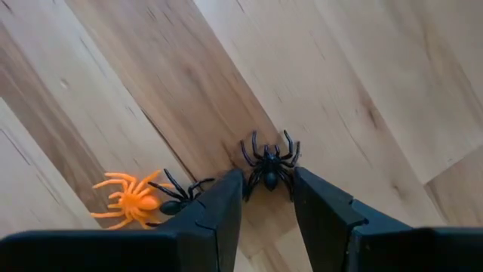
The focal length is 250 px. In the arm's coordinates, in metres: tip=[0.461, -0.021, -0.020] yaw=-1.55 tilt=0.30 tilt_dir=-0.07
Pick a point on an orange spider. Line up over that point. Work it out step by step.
Orange spider: pixel (130, 200)
Going straight down, the gripper lands at: (269, 177)
Offset right in the picture: about -0.054 m
Offset up in the picture: about -0.005 m
Picture right, in the arm's axes = (cos(yaw), sin(yaw)) = (cos(-1.55), sin(-1.55)) = (0.021, -1.000)
Picture up, in the arm's axes = (-sin(yaw), cos(yaw)) = (1.000, 0.021)
Move = offset right * picture right + offset up * picture up = -0.054 * (0.021, -1.000) + (-0.005) * (1.000, 0.021) = (-0.006, 0.054) m
Goal = tip + move = (0.461, -0.021) + (-0.006, 0.054) = (0.455, 0.033) m
Length of the move = sqrt((-0.006)^2 + 0.054^2) = 0.054 m
Already lined up (within 0.02 m)? 0.054 >= 0.02, so no
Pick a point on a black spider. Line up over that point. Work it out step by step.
Black spider: pixel (269, 164)
Going straight down, the gripper lands at: (269, 177)
Offset right in the picture: about -0.001 m
Offset up in the picture: about 0.008 m
Picture right, in the arm's axes = (cos(yaw), sin(yaw)) = (cos(-1.55), sin(-1.55)) = (0.021, -1.000)
Picture up, in the arm's axes = (-sin(yaw), cos(yaw)) = (1.000, 0.021)
Move = offset right * picture right + offset up * picture up = -0.001 * (0.021, -1.000) + 0.008 * (1.000, 0.021) = (0.008, 0.001) m
Goal = tip + move = (0.461, -0.021) + (0.008, 0.001) = (0.469, -0.020) m
Length of the move = sqrt(0.008^2 + 0.001^2) = 0.008 m
Already lined up (within 0.02 m)? 0.008 < 0.02, so yes
